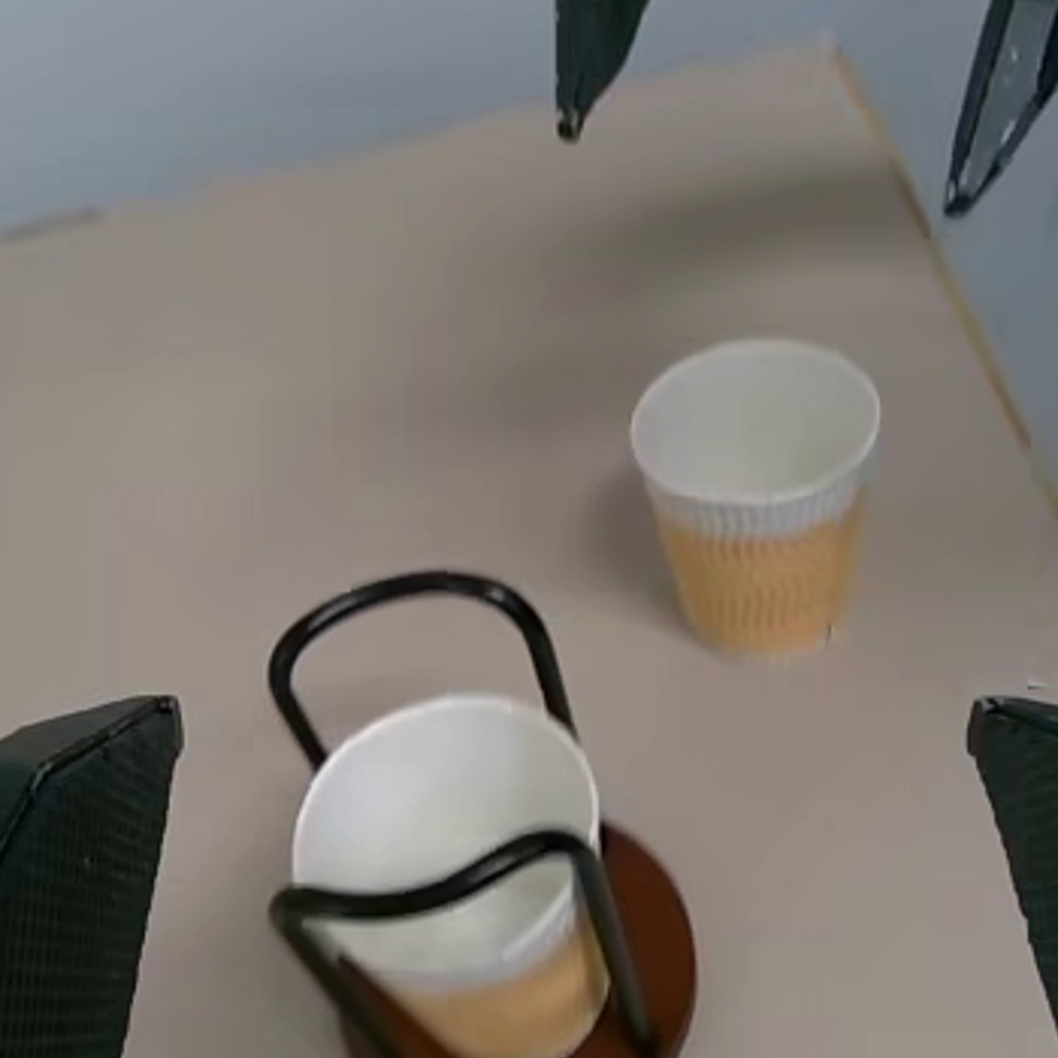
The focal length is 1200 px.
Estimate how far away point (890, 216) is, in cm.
52.1
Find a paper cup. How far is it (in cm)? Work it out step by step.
Pixel: (754, 436)
Opposite edges: (755, 340), (755, 651)
Size in pixels = 651 − 340 = 311 px
Actual size ≈ 9.7 cm
Depth = focal length × actual size ÷ size in pixels = 1200 × 9.7 ÷ 311 = 37.4 cm
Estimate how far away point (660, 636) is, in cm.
40.8
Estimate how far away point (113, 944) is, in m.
0.087
